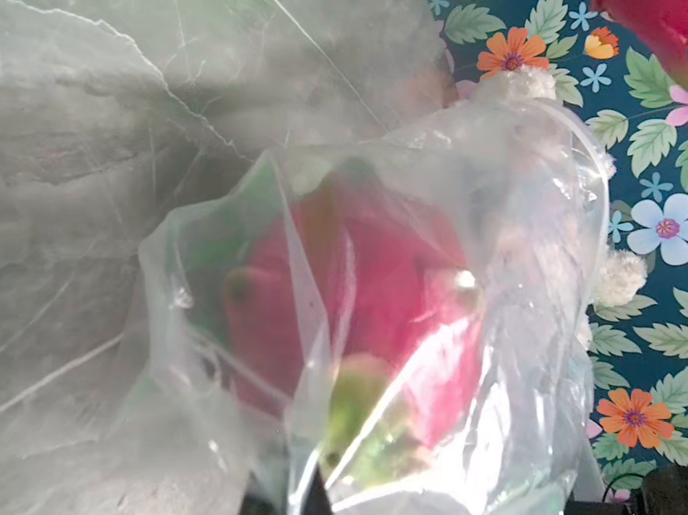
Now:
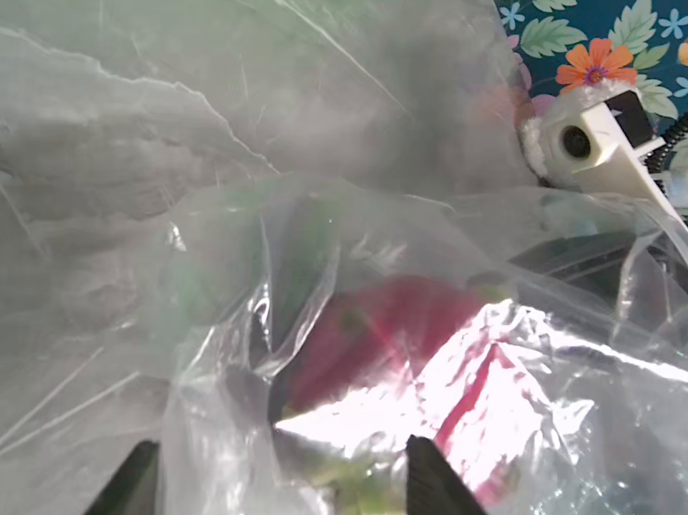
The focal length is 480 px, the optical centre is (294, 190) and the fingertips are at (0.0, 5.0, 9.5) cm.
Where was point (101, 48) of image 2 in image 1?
out of view
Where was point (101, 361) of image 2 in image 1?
[4, 363]
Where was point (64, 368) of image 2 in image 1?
out of view
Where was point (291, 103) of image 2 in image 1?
[232, 61]
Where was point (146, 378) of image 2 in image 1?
[66, 381]
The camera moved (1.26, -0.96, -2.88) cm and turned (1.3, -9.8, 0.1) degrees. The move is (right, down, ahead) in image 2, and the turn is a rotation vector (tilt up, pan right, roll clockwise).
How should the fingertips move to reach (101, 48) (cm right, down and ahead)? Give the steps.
In image 1: out of view, so can't triangulate
Estimated depth: about 19.9 cm
Right of the camera: about -8.0 cm
Down from the camera: about -5.5 cm
Offset = (right, down, depth) - fingertips = (-8.0, -5.5, 19.9) - (0.0, 5.0, 9.5) = (-8.0, -10.5, 10.4) cm
Would the fingertips close on that exact spot? no
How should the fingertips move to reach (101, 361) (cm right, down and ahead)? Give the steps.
In image 1: (4, 363)
Lens distortion: small
Corrected for the turn = (4, 363) rotated by (-1.3, 9.8, -0.1) degrees = (105, 361)
Parallax in x = 105 - 101 = 4 px, too small to triangulate
Estimated depth: about 16.6 cm
Right of the camera: about -6.6 cm
Down from the camera: about 5.5 cm
Offset = (right, down, depth) - fingertips = (-6.6, 5.5, 16.6) - (0.0, 5.0, 9.5) = (-6.6, 0.5, 7.1) cm
Would the fingertips close on that exact spot? no
